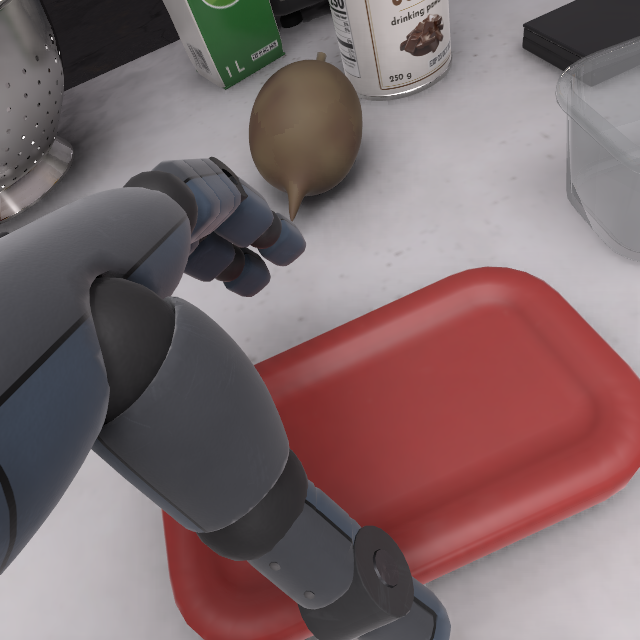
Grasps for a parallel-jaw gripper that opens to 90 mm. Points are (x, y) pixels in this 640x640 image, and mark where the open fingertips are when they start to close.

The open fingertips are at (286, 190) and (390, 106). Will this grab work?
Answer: No

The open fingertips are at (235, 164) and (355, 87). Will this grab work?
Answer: Yes

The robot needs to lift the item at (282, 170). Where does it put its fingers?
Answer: [[257, 172], [360, 94]]

